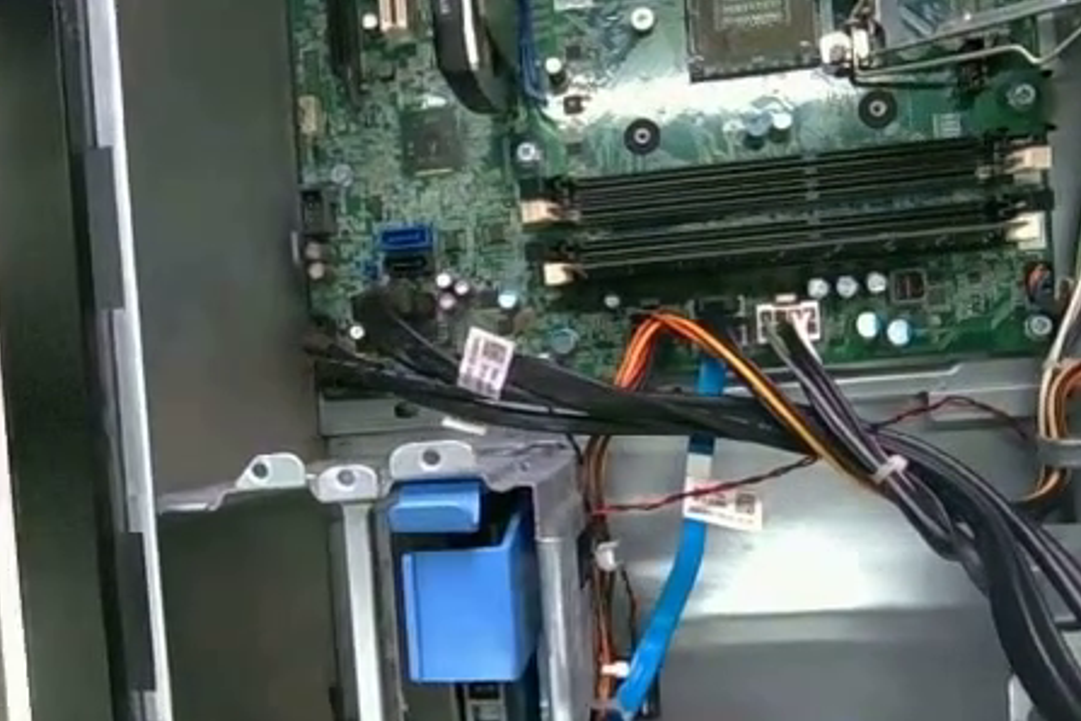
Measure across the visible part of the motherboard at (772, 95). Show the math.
Actual span ≈ 24.7 cm
Edges: (298, 95), (1050, 95)
Apparent span = 1050 - 298 = 752 px
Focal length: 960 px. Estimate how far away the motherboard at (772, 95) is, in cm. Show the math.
Distance = focal length · actual span / apparent span = 960 · 24.7 / 752 = 31.5 cm
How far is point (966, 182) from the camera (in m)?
0.295
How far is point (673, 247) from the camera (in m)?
0.307
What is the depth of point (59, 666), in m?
0.186
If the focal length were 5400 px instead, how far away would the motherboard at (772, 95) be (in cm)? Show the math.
Distance = focal length · actual span / apparent span = 5400 · 24.7 / 752 = 177.4 cm
